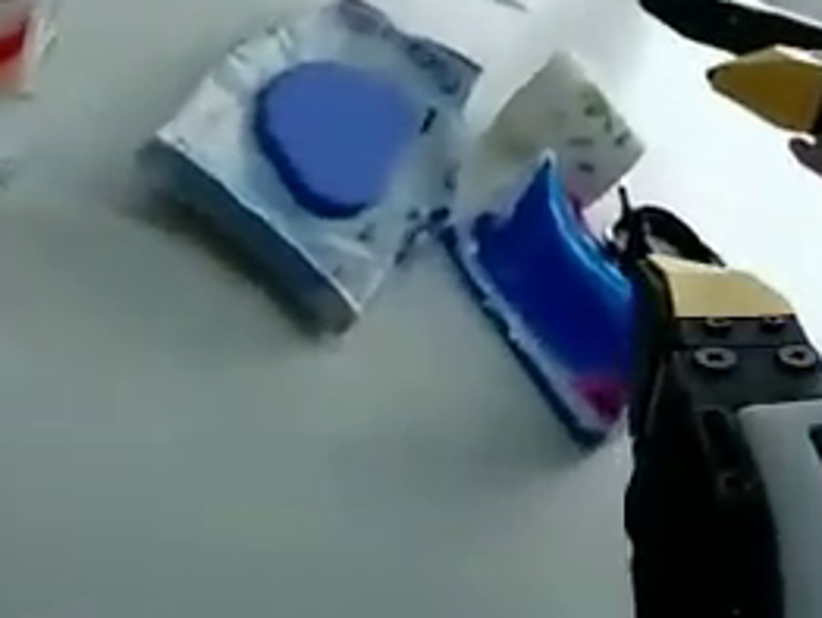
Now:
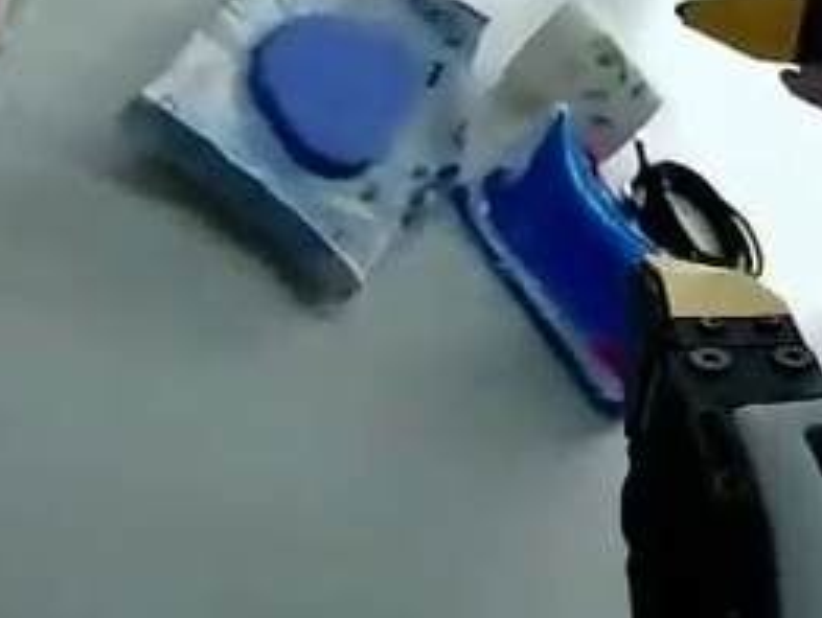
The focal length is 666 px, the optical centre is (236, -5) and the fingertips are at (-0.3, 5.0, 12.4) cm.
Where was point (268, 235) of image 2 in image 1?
[271, 271]
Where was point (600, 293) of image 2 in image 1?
[584, 333]
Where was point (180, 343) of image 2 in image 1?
[188, 370]
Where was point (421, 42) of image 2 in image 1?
[417, 89]
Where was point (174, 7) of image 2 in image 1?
[184, 48]
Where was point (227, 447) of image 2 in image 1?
[230, 467]
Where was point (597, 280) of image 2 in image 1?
[581, 321]
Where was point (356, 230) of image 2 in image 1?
[353, 267]
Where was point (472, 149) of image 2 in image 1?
[462, 193]
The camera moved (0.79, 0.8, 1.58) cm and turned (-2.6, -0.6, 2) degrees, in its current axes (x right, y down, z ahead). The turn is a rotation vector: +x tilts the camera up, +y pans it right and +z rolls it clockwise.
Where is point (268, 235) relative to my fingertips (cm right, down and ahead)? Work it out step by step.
Match in image 1: (271, 271)
Lens distortion: too large to triangulate
Depth by eye ~ 23.1 cm
Right of the camera ~ 1.2 cm
Down from the camera ~ 8.7 cm
From the fingertips = (right, down, depth) - fingertips = (1.2, 8.7, 23.1) - (-0.3, 5.0, 12.4) = (1.5, 3.7, 10.7) cm
If I closed now, would that point be between the fingertips? no
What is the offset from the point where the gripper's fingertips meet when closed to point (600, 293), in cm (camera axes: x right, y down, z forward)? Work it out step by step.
Match in image 1: (584, 333)
Lens distortion: too large to triangulate
Depth by eye ~ 22.9 cm
Right of the camera ~ 15.3 cm
Down from the camera ~ 12.5 cm
From the fingertips = (right, down, depth) - fingertips = (15.3, 12.5, 22.9) - (-0.3, 5.0, 12.4) = (15.6, 7.5, 10.5) cm
If I closed now, would that point be between the fingertips? no
